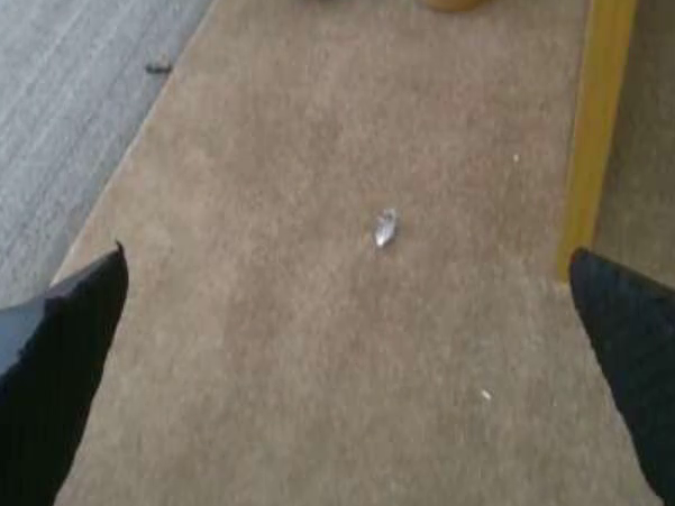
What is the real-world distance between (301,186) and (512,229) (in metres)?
0.23

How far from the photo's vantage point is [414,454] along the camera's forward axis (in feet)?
1.49

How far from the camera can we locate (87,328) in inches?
3.90

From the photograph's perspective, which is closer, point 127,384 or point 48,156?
point 127,384

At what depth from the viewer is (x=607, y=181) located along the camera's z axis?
550 mm

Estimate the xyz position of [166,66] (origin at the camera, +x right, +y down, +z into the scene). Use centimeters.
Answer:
(-26.2, -21.3, 82.5)

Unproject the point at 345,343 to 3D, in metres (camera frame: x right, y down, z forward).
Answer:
(0.006, 0.065, 0.520)

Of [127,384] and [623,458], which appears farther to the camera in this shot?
[127,384]

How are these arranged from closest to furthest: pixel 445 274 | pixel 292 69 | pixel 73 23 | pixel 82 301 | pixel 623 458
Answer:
pixel 82 301, pixel 623 458, pixel 445 274, pixel 292 69, pixel 73 23

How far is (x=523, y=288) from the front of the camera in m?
0.51

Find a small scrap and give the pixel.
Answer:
[384,227]

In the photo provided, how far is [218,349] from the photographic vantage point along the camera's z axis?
21.51 inches

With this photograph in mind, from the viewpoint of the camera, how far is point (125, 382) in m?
0.55

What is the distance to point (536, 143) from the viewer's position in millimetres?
593

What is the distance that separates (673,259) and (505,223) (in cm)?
14.3

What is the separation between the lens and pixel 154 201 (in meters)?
0.68

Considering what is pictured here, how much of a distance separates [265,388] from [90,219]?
328 millimetres

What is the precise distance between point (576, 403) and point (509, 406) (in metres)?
0.05
